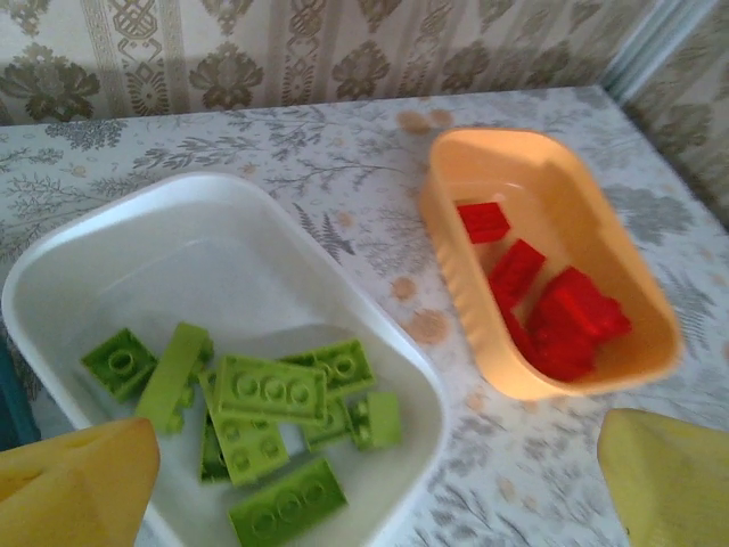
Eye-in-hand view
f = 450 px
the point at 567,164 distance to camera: 42.7 cm.
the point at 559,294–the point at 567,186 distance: 14.9 cm.
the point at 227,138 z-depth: 40.7 cm.
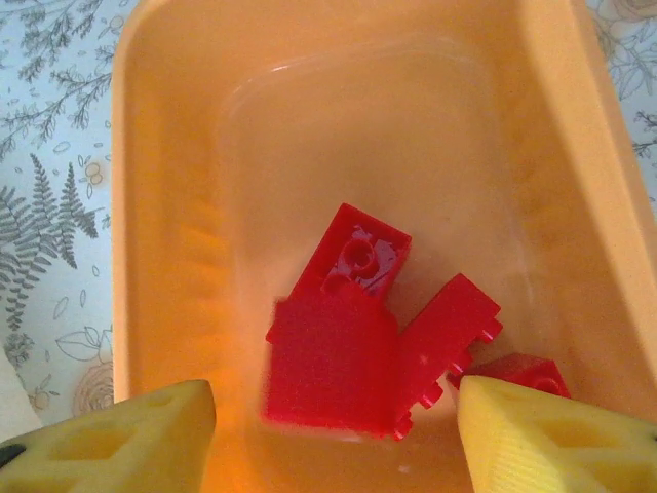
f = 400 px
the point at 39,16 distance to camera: 25.1 cm.
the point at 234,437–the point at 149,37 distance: 16.7 cm.
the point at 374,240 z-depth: 15.9 cm.
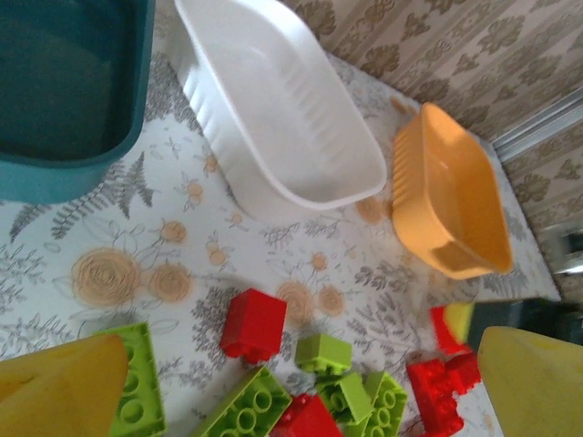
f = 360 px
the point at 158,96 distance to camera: 31.6 cm.
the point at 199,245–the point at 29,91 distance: 16.1 cm.
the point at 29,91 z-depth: 24.7 cm.
